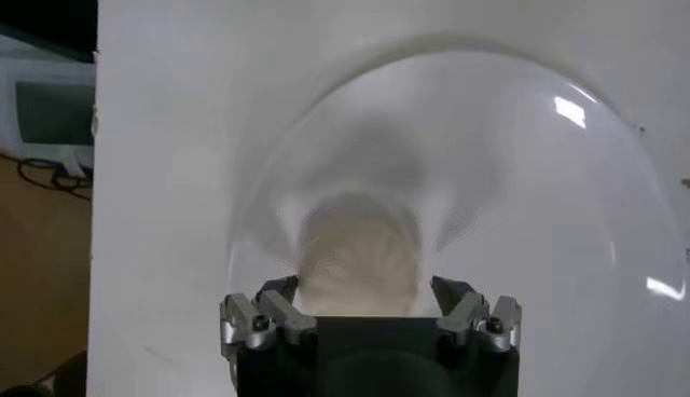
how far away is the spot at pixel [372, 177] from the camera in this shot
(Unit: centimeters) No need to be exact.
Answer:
25 centimeters
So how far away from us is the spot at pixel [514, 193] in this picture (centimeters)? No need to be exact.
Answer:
26 centimeters
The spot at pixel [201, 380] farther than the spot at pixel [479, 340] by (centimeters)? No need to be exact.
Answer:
10 centimeters
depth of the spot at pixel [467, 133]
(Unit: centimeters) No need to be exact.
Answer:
25 centimeters
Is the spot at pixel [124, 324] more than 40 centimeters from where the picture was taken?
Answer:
no
